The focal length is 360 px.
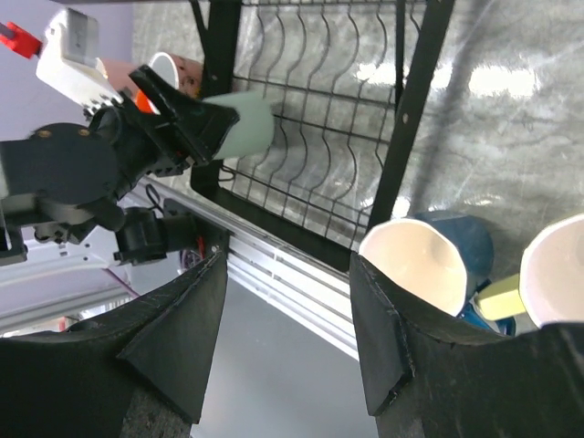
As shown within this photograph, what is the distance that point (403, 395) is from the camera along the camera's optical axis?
0.069m

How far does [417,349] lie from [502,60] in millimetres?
321

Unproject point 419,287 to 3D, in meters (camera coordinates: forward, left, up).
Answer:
(0.318, -0.107, -0.063)

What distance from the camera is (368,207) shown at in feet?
1.323

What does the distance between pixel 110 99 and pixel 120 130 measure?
1.27 inches

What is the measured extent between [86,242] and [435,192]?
0.456 metres

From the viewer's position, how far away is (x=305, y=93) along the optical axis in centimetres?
44.3

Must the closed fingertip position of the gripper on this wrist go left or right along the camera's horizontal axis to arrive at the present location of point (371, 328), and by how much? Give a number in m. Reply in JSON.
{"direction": "right", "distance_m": 0.025}

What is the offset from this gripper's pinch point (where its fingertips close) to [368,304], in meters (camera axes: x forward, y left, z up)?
(-0.046, -0.025, -0.007)

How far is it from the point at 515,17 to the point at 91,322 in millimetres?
358

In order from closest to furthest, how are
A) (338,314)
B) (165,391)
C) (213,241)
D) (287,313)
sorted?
(165,391) → (338,314) → (287,313) → (213,241)

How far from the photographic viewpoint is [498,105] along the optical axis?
305mm

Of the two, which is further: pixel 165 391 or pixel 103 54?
pixel 103 54

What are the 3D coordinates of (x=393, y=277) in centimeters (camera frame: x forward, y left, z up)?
(30.1, -7.9, -5.1)

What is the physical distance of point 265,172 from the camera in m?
0.509

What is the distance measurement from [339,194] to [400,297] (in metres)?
0.336

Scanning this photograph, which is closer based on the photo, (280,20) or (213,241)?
(280,20)

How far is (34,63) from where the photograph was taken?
2.070ft

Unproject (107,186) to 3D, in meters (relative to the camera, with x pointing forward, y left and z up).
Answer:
(0.246, 0.133, 0.021)

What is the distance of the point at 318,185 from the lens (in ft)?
1.465

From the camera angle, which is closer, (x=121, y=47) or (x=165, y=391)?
(x=165, y=391)

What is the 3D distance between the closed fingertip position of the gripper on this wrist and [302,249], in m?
0.235

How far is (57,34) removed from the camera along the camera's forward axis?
280 mm

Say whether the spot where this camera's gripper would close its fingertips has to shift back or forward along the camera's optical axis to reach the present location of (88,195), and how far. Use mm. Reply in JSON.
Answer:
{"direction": "forward", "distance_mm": 87}

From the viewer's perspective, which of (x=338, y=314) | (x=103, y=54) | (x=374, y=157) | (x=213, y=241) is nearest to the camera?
(x=374, y=157)

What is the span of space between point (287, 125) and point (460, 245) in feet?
0.967

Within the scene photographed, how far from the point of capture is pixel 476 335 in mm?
66
